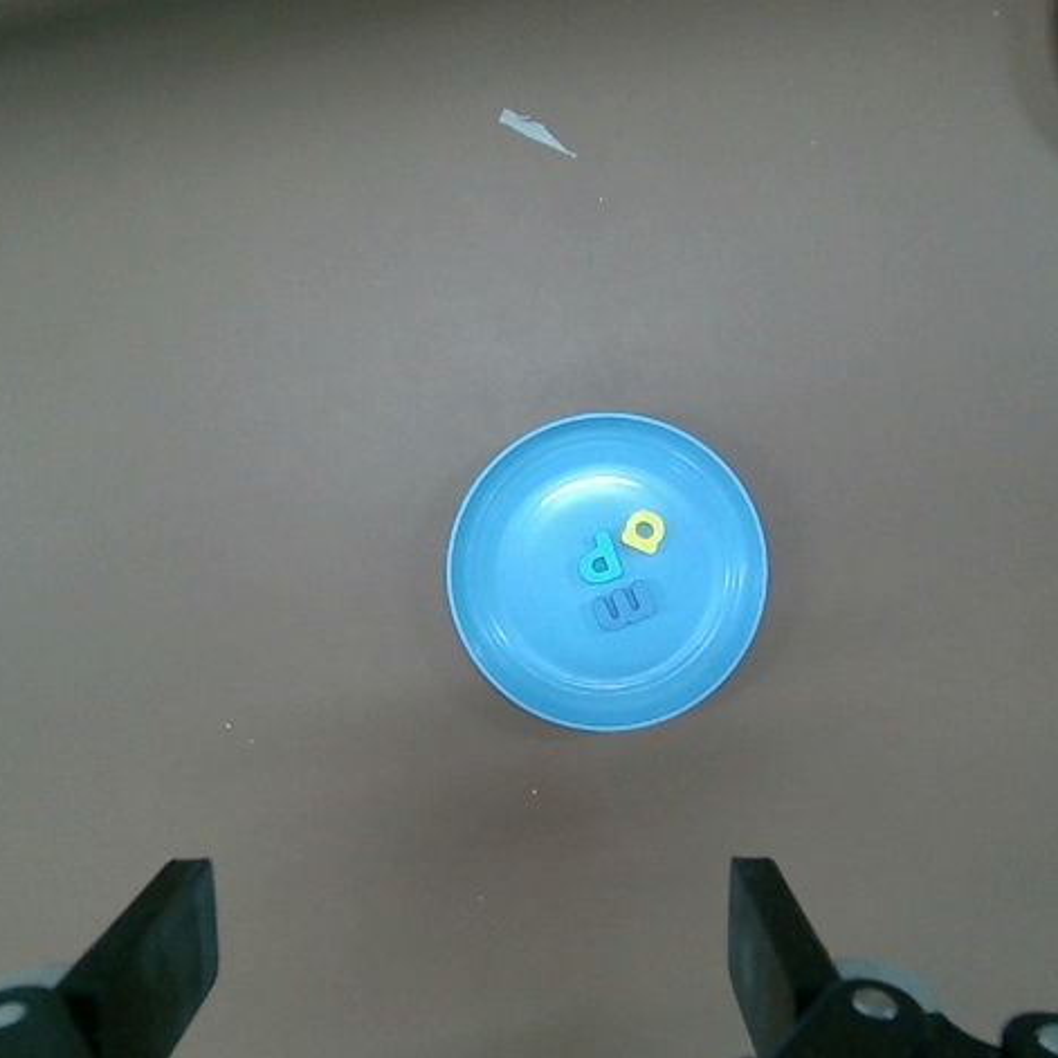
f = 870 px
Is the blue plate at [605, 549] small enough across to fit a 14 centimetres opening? Nope
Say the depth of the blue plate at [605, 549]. Estimated at 54.9 centimetres.
